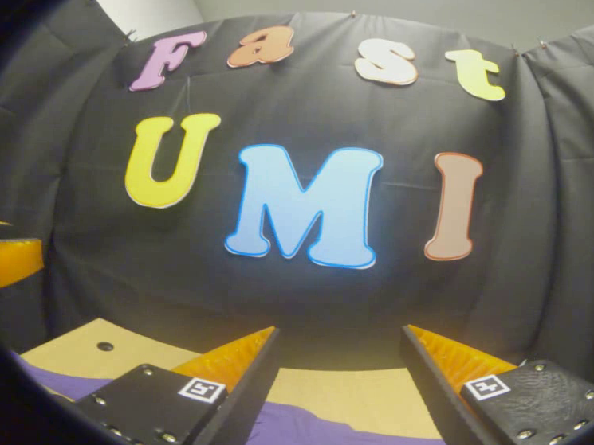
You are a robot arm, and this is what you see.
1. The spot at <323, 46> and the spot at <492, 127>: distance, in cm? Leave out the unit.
66.2
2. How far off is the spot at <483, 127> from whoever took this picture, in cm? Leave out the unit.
58.7
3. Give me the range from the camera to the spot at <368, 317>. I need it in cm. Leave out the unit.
58.6
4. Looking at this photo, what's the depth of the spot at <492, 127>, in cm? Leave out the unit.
58.5
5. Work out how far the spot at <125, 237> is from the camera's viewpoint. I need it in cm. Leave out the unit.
62.9
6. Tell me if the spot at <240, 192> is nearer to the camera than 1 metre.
yep
